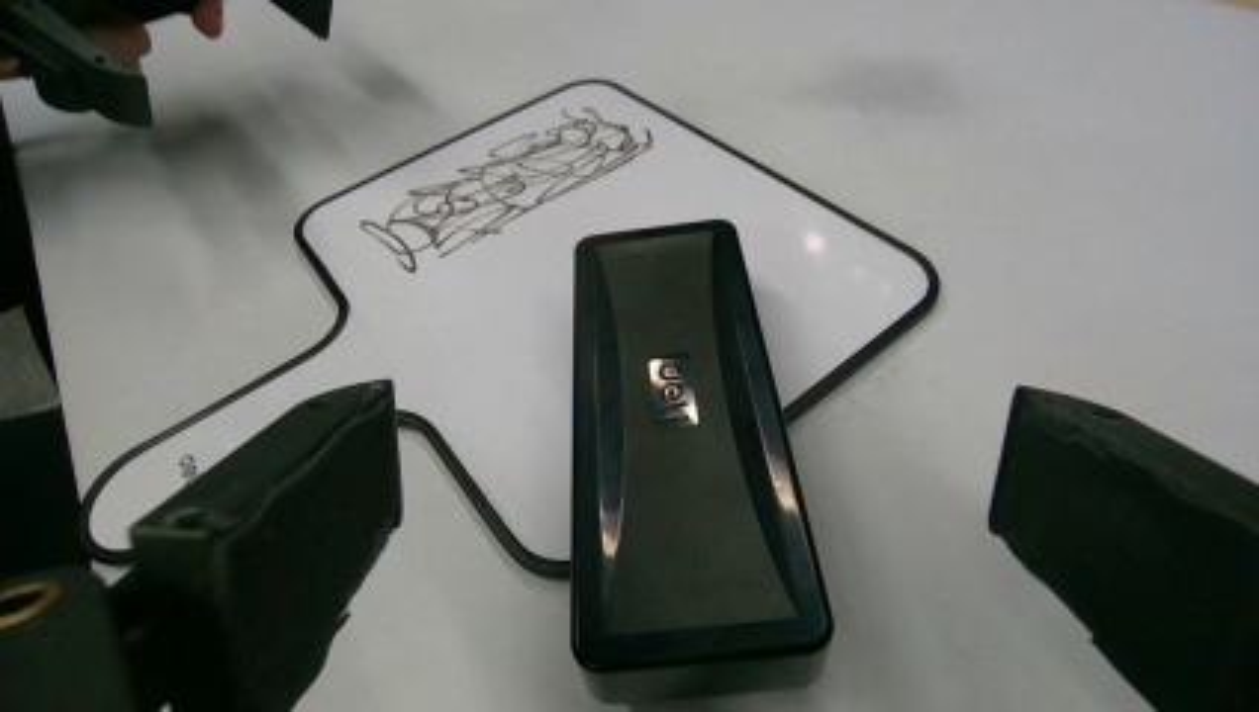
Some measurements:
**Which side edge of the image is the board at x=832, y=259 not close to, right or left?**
Left

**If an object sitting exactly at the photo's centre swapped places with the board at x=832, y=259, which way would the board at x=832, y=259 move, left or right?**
Left

